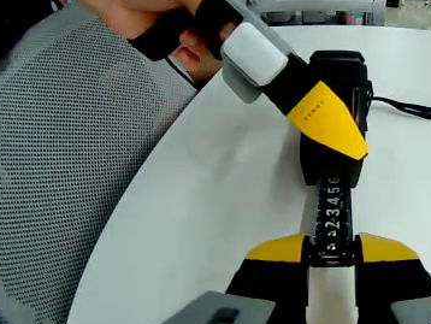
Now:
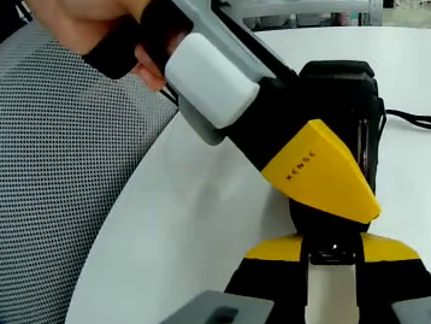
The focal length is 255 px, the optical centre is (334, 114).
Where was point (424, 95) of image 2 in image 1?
[413, 88]
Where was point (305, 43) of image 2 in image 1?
[311, 38]
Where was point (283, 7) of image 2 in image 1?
[290, 4]
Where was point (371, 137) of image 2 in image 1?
[360, 109]
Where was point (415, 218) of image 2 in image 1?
[397, 183]
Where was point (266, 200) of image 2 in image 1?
[276, 164]
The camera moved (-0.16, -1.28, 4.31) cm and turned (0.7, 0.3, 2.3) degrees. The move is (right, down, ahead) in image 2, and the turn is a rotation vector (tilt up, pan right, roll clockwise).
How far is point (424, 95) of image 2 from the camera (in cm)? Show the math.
Same point in image 1: (413, 88)
Lens distortion: small
Without the rotation = (413, 88) rotated by (-0.7, -0.3, -2.3) degrees = (410, 88)
Shift in x = 410 - 424 = -14 px
Pixels from centre = 410 - 334 = 76 px
Depth = (focal length * move right - pixels from centre * move ahead) / shift = (255 * (-0.16) - 76 * 4.31) / (-14) = (-40.8 - 327.56) / (-14) = -368.36 / (-14) = 26.3 cm
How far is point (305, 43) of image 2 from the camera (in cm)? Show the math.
Same point in image 1: (311, 38)
Lens distortion: small
Without the rotation = (311, 38) rotated by (-0.7, -0.3, -2.3) degrees = (307, 42)
Shift in x = 307 - 305 = 2 px, too small to triangulate
Depth ≈ 41.0 cm
